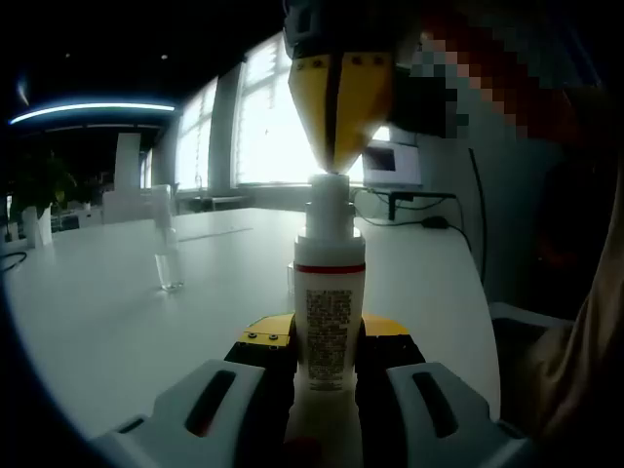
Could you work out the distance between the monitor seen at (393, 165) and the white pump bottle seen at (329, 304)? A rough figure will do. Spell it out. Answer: ninety-six centimetres
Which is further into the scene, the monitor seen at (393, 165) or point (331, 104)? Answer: the monitor seen at (393, 165)
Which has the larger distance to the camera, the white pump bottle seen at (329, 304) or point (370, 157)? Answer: point (370, 157)
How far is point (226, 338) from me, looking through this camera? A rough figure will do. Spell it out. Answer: thirteen centimetres
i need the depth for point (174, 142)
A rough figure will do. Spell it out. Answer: three hundred ten centimetres
